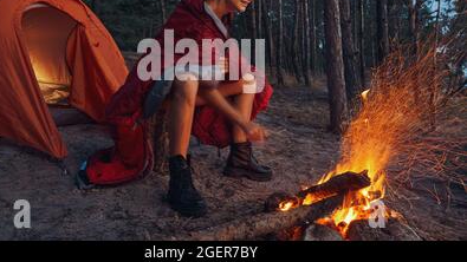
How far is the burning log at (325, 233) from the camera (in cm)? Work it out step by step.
Edge pixels: (301, 238), (343, 238)
True size: about 22.6 cm
Apparent size = 343 - 301 = 42 px
Focal length: about 380 px
Depth = focal length * true size / apparent size = 380 * 22.6 / 42 = 204.5 cm
